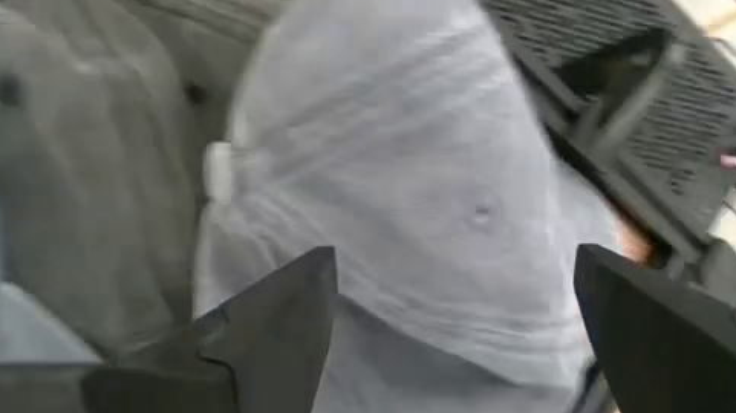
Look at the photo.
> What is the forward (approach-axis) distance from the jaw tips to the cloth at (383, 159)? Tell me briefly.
3.4 cm in the pointing direction.
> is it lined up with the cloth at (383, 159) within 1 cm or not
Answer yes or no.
No
